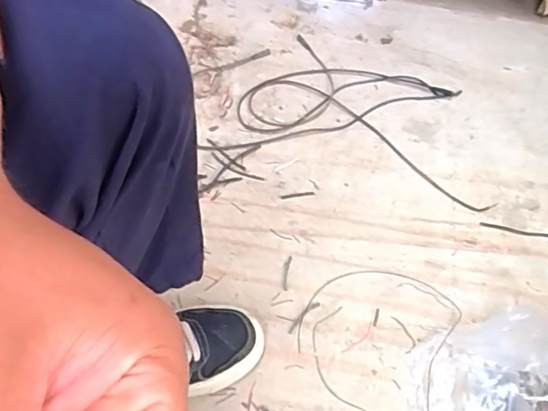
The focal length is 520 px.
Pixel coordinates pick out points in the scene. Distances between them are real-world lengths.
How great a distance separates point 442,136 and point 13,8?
0.75 metres

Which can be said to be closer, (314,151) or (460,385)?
(460,385)

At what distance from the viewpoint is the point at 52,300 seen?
105 mm

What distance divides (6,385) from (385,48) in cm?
98.5

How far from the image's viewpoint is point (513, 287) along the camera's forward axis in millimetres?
730

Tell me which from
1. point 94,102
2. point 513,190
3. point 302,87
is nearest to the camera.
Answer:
point 94,102

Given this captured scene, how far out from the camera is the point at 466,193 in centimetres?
81.2

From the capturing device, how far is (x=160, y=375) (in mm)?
112

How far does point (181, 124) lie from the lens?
31.6 centimetres

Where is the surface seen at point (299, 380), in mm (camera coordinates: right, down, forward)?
(32, 218, 645)

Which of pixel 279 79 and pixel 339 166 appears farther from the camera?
pixel 279 79

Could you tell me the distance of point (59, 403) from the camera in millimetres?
105

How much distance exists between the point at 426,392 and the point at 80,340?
2.020ft

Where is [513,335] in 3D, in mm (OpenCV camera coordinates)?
(266, 145, 584)

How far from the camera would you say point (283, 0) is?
105.9 cm

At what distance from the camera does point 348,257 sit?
0.75m

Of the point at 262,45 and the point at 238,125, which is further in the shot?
the point at 262,45

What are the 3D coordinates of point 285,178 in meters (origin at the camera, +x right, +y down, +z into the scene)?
(0.019, -0.042, 0.814)

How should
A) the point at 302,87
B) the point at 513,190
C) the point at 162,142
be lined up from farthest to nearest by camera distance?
the point at 302,87
the point at 513,190
the point at 162,142

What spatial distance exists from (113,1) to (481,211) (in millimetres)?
663

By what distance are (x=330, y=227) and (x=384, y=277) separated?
106 mm

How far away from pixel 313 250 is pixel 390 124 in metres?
0.28

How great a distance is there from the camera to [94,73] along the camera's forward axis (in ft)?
0.83
